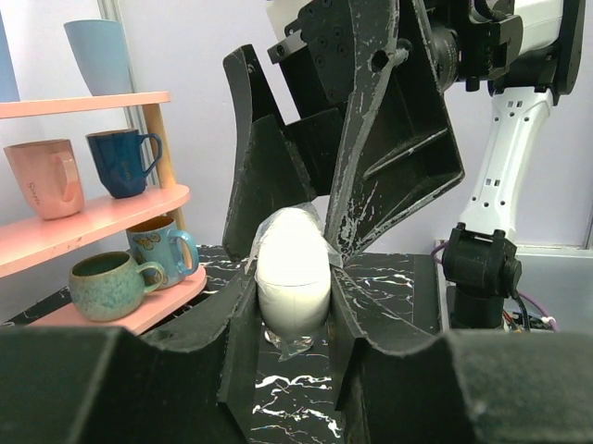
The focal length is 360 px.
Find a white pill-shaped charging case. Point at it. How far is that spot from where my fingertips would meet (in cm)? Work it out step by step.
Where the fingertips would meet: pixel (293, 272), depth ≈ 14.9 cm
White pill-shaped charging case: pixel (293, 277), depth ≈ 10.8 cm
Forward = object depth - fingertip depth = 10.8 - 14.9 = -4.1 cm
Right of the fingertips ≈ 0.1 cm
Down from the fingertips ≈ -0.4 cm
Distance = √(forward² + right² + down²) = √((-4.1)² + 0.1² + (-0.4)²) = 4.1 cm
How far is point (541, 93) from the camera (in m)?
0.43
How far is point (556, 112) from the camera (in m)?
0.66
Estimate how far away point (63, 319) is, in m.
0.58
